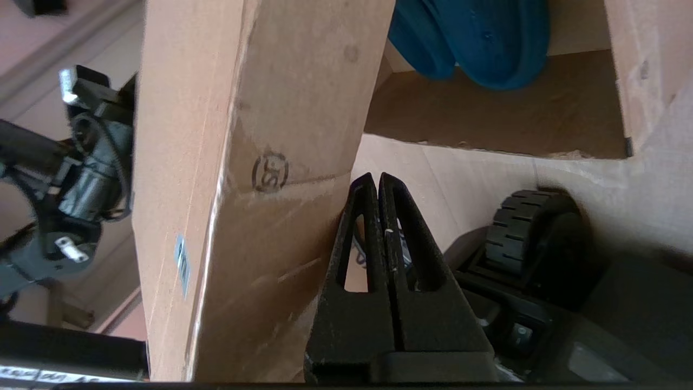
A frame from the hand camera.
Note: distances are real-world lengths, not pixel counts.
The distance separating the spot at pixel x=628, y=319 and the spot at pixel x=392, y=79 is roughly 394 millimetres.
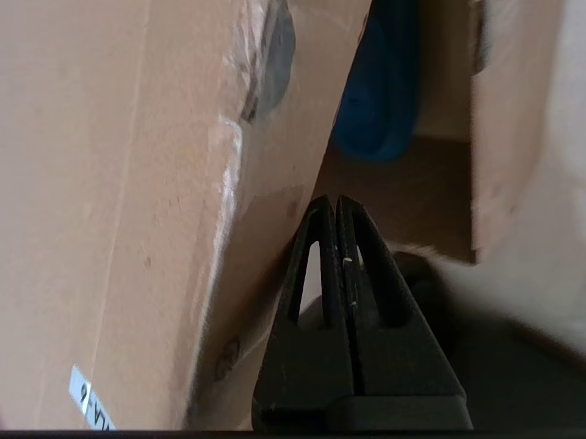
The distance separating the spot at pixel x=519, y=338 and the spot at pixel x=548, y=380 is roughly 51 millimetres.
